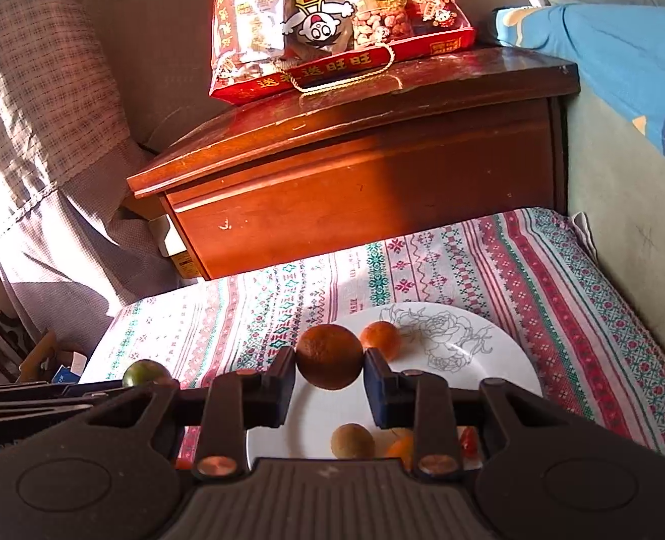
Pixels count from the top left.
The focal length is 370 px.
How far into the scene is the plate at (509,362), counting from the camera? Answer in cm. Just the number.
Answer:
23.8
How far into the scene is point (362,69), counting from the camera? Answer in cm. Just the number.
Answer:
49.4
How far into the scene is point (185,175), counting from the camera? Answer in cm. Just the number.
Answer:
37.1
How far into the scene is the matte kiwi at (353,440), counting from the camera? Answer in cm. Just the number.
Answer:
21.5
How far into the scene is point (254,242), counting from the camera? Answer in cm. Just the number.
Answer:
43.2
How far into the scene is point (143,267), counting from the camera? Answer in cm. Just the number.
Answer:
61.4
Point (116,290) is how far from the camera? Answer in cm. Just the number.
Answer:
57.2
What's the depth to point (271,433)? Answer in cm. Just the number.
Answer:
25.2
